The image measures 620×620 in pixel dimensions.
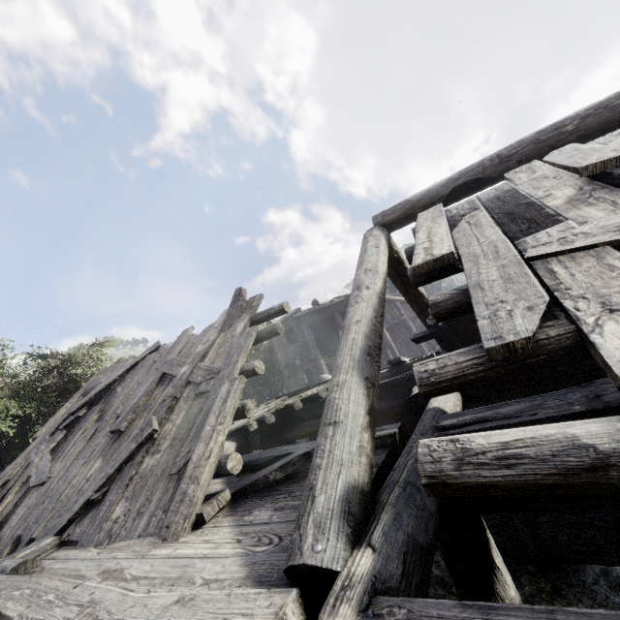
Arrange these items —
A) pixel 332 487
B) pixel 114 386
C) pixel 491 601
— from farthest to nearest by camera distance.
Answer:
1. pixel 114 386
2. pixel 491 601
3. pixel 332 487

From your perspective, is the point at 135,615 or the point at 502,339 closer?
the point at 502,339

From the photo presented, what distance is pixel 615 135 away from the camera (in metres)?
3.12

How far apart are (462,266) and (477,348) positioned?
111 centimetres

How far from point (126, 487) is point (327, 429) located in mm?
3522

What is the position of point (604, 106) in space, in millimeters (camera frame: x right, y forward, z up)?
(3755, 3959, 2604)

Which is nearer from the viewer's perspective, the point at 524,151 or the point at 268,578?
the point at 268,578

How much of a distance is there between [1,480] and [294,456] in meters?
7.98

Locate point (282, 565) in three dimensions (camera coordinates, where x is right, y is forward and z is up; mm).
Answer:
(-176, 1974, -1625)

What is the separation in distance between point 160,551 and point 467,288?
3560mm

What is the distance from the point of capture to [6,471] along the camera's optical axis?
7.15 meters

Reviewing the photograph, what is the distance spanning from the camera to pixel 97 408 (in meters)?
6.83

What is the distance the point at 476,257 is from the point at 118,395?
767 centimetres

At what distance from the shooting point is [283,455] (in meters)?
4.10

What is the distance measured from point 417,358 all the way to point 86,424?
28.8 feet

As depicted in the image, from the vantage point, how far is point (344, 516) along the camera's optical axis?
1750mm

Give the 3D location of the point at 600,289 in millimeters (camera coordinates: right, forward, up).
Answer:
(1507, 1610, 108)

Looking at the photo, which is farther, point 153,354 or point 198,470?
point 153,354

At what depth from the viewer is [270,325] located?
5355mm

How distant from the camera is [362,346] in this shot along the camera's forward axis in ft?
9.68

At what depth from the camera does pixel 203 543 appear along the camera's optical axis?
2.70m

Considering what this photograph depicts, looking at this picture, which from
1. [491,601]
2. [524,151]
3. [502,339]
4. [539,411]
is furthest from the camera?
[524,151]

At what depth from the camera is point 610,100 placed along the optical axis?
155 inches
